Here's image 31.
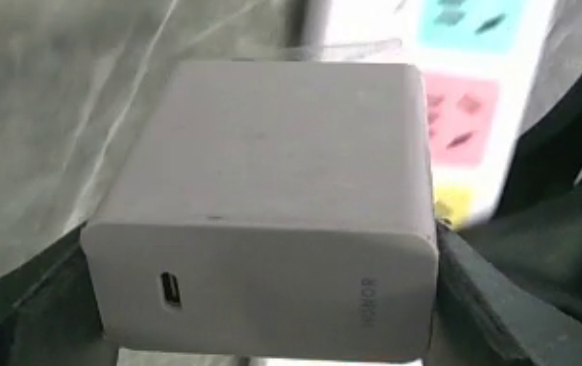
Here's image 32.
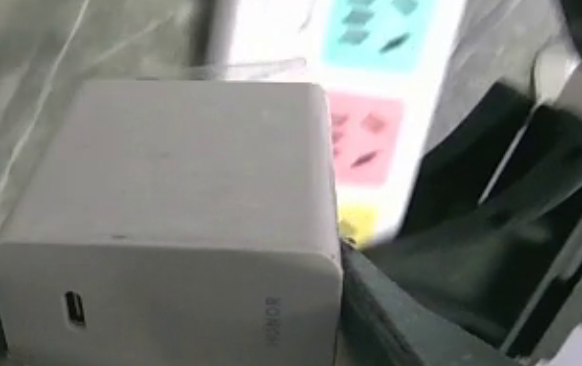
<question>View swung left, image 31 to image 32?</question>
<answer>No.</answer>
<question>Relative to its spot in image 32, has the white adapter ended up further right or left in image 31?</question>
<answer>Right.</answer>
